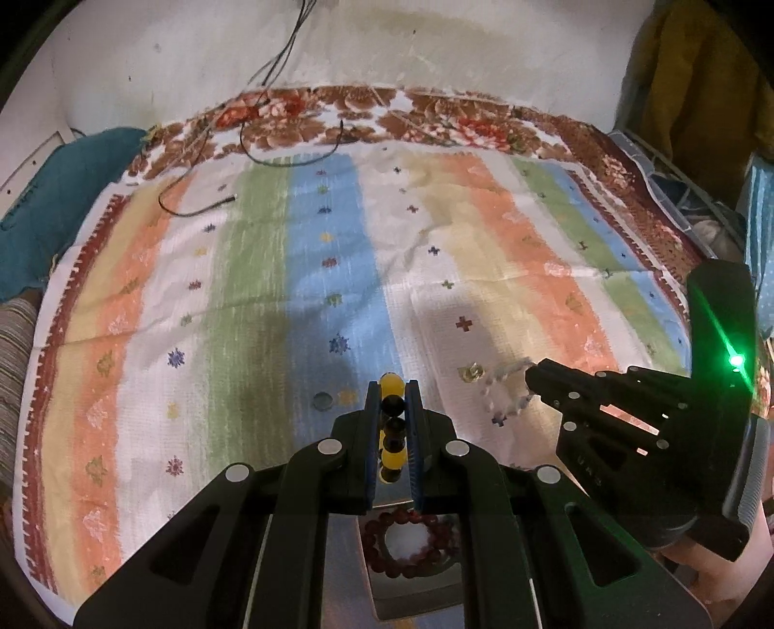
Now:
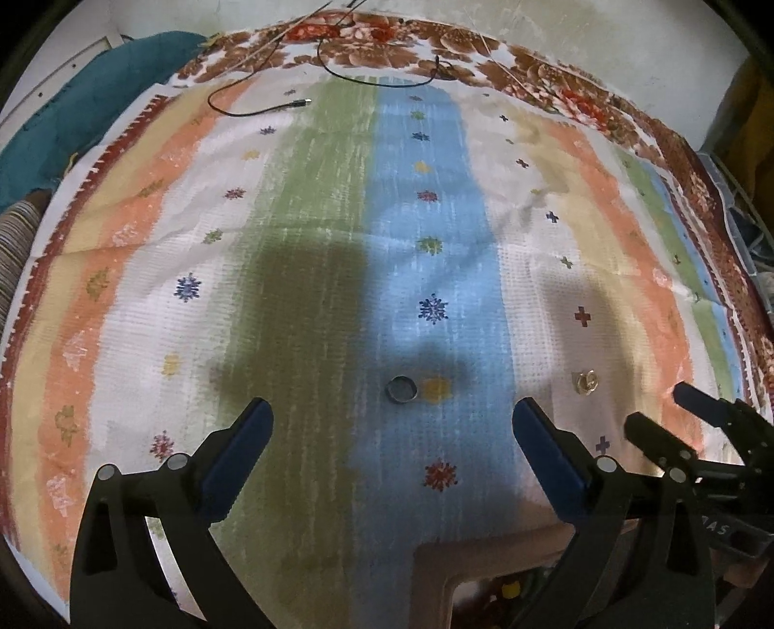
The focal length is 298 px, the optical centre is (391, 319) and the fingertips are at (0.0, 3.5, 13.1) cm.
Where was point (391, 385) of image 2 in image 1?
[315, 399]
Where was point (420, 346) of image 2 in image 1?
[333, 371]
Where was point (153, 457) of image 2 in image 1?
[169, 475]
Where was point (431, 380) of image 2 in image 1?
[343, 392]
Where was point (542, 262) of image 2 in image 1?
[423, 291]
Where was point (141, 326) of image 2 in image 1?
[147, 389]
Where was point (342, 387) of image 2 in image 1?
[284, 404]
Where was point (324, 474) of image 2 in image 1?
[280, 461]
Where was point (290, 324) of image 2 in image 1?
[246, 371]
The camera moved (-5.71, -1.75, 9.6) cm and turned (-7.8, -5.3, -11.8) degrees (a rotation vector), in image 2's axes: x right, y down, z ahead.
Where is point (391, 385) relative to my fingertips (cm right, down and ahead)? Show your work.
Same point in image 1: (315, 399)
Lens distortion: too large to triangulate
Depth by eye ≈ 18.7 cm
Right of the camera = (x − centre x) × depth / focal length = (391 − 391) × 18.7 / 298 = 0.0 cm
Down from the camera = (y − centre y) × depth / focal length = (385 − 319) × 18.7 / 298 = 4.1 cm
Offset = (right, down, depth) − fingertips = (0.0, 4.1, 18.7) − (0.0, 3.5, 13.1) = (0.0, 0.6, 5.6) cm
Would closing now pinch that exact spot? no
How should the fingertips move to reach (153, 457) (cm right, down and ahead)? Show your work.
Same point in image 1: (169, 475)
Lens distortion: large, but it has little effect on this depth
Without the rotation = (169, 475) rotated by (7.8, 5.3, 11.8) degrees = (198, 379)
Shift in y = 379 − 457 = -78 px
Pixels from centre = 379 − 319 = 60 px
Depth = (focal length × move down − pixels from centre × move ahead) / shift = (298 × (-1.75) − 60 × 9.6) / (-78) = (-521.5 − 576) / (-78) = -1097.5 / (-78) = 14.1 cm
Right of the camera ≈ -16.7 cm
Down from the camera ≈ 9.7 cm
Offset = (right, down, depth) − fingertips = (-16.7, 9.7, 14.1) − (0.0, 3.5, 13.1) = (-16.7, 6.2, 1.0) cm
Would closing now pinch that exact spot? no
